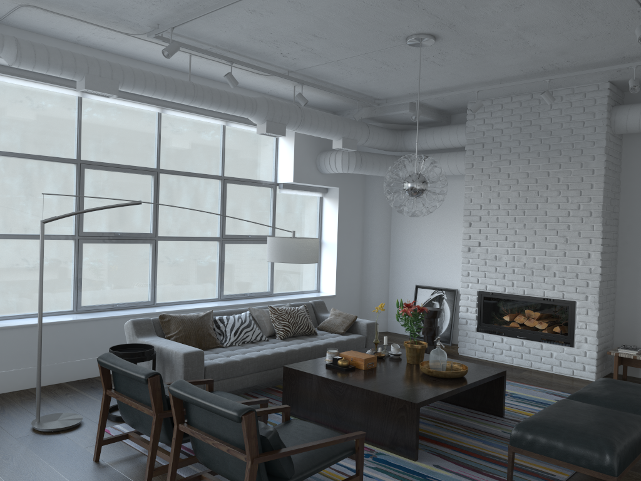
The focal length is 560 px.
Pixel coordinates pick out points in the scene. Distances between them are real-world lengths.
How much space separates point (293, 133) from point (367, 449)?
15.2 feet

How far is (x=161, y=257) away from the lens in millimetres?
22909

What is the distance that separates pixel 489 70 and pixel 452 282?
3.17m

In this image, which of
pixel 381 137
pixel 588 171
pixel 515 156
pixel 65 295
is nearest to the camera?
pixel 588 171

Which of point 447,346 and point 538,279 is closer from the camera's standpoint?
point 538,279

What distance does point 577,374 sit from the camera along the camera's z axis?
20.0 ft

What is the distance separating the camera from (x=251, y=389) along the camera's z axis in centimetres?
528

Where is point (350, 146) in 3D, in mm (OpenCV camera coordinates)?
(394, -1214, 7204)

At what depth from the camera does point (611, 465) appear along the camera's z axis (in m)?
2.87

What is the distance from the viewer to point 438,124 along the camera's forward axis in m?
7.87

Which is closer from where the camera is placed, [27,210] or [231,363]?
[231,363]

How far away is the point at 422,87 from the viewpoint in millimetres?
6458

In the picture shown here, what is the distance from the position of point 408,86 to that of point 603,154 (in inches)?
88.1

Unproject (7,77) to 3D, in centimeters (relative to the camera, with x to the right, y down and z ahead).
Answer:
(-289, -151, 512)

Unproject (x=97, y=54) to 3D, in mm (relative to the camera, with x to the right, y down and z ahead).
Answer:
(-2182, -1815, 5428)

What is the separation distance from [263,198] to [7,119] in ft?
41.7

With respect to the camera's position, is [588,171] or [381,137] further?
[381,137]

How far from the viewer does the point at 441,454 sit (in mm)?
3848

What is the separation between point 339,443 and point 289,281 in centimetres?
2695

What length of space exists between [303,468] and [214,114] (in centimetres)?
482

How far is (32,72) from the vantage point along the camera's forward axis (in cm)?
521

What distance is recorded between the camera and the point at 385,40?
4891 millimetres

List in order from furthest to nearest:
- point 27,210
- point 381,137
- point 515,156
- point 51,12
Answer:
1. point 27,210
2. point 381,137
3. point 515,156
4. point 51,12
